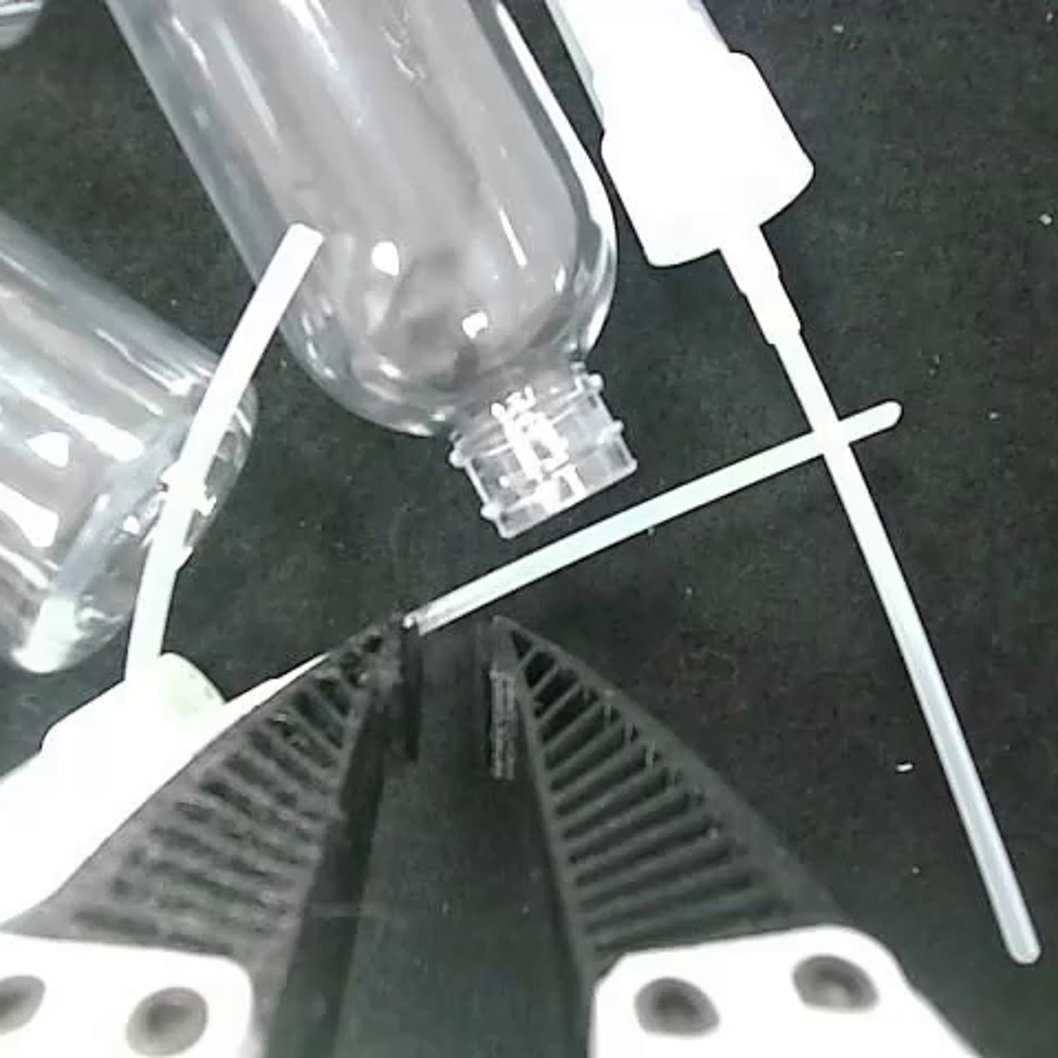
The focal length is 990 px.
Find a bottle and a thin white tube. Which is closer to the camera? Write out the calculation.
Bottle: pixel (395, 126), depth ≈ 10.7 cm
Thin white tube: pixel (459, 605), depth ≈ 13.8 cm
Compare the depths: 10.7 < 13.8
Answer: bottle
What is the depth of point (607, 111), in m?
0.13
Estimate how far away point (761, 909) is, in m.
0.09
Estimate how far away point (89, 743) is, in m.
0.12
